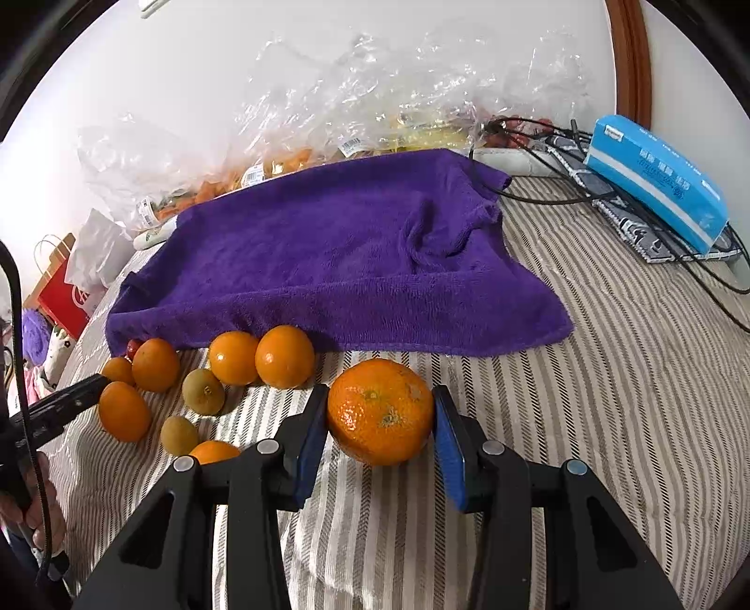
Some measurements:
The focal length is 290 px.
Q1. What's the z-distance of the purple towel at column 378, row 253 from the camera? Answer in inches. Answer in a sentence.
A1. Measured from the camera, the purple towel at column 378, row 253 is 8.0in away.

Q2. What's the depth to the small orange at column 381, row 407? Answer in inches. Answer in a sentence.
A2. The distance from the camera to the small orange at column 381, row 407 is 3.7in.

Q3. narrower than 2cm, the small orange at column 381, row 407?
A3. No.

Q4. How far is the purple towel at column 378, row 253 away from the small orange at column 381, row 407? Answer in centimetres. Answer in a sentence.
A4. The real-world distance between the purple towel at column 378, row 253 and the small orange at column 381, row 407 is approximately 13.3cm.

